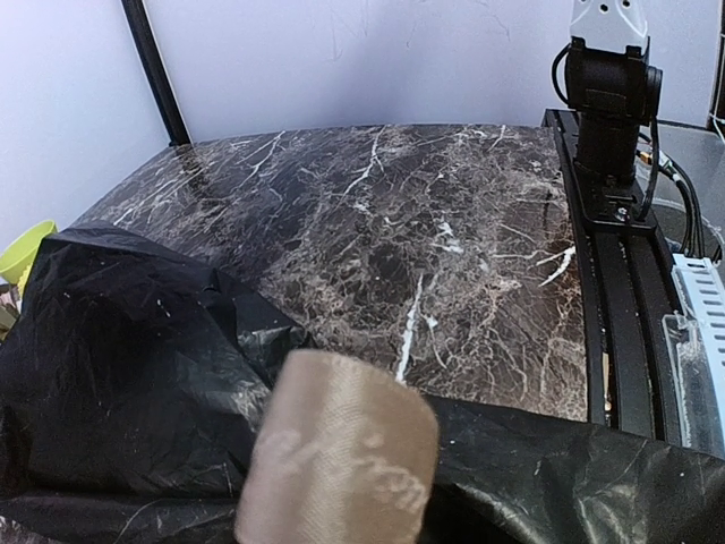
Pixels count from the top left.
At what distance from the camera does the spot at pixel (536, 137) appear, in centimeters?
42.9 centimetres.
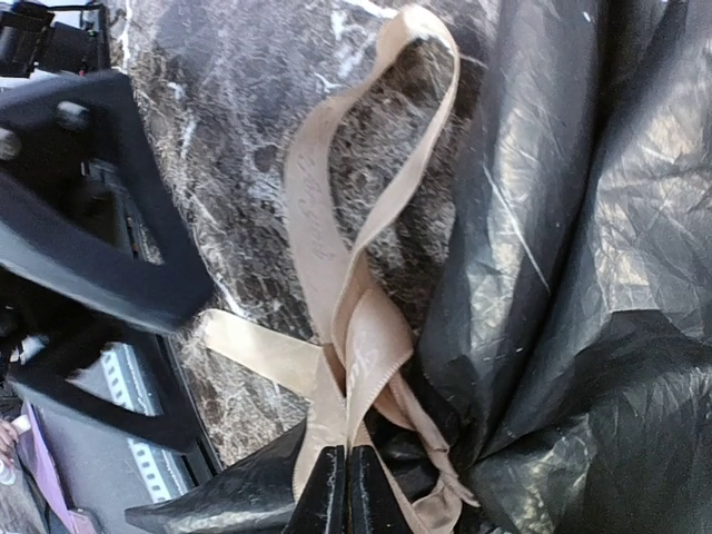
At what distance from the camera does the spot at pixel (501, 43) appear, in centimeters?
7.3 centimetres.
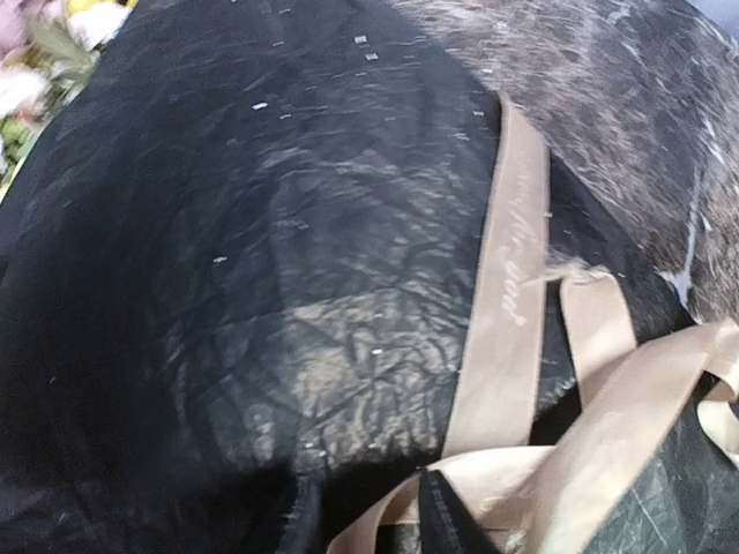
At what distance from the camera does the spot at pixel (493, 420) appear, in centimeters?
11.3 centimetres.
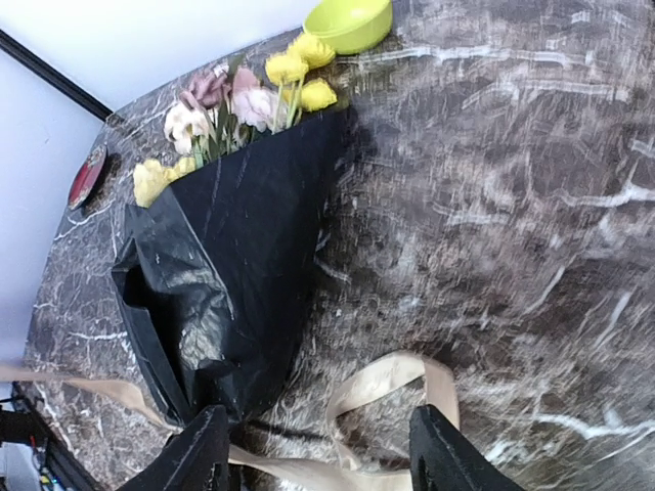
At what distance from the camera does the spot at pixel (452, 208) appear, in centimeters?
25.7 centimetres.
